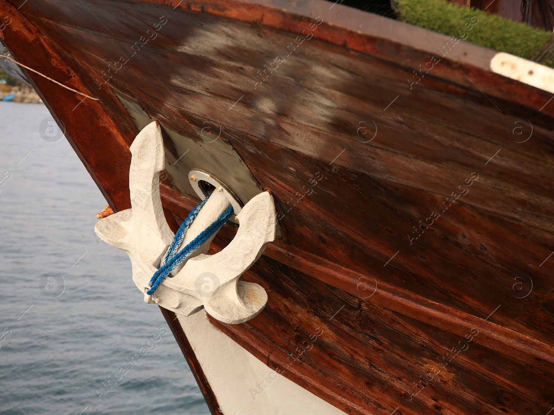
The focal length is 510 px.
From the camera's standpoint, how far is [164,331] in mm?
6350

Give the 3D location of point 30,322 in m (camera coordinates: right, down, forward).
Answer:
(-3.50, 1.63, 7.27)

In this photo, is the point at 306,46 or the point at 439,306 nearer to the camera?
the point at 306,46

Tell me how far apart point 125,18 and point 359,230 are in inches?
42.7

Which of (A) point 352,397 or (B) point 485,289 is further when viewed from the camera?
(A) point 352,397

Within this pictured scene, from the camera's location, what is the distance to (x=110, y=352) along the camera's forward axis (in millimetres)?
6695

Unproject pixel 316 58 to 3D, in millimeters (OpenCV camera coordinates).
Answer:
(106, -398, 1354)

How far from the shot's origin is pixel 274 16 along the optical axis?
1.32 m

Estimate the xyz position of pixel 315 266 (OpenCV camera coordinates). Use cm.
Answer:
(16, 24, 210)

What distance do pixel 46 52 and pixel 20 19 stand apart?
0.16 meters

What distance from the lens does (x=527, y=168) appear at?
136 centimetres

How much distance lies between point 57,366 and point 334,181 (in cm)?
561

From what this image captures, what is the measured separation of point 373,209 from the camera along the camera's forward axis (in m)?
1.76

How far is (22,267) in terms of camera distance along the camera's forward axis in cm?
923

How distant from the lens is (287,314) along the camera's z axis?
2566 millimetres

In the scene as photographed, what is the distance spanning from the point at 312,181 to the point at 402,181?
0.34 meters

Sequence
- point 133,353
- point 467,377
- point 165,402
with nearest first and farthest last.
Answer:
point 467,377 < point 165,402 < point 133,353

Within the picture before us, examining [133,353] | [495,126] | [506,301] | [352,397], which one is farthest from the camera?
[133,353]

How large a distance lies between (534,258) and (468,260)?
205mm

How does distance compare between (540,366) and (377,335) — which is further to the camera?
(377,335)

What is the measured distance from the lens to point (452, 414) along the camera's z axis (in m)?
2.25

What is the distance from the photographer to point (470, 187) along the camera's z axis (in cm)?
150

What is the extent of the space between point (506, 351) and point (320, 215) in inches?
32.8
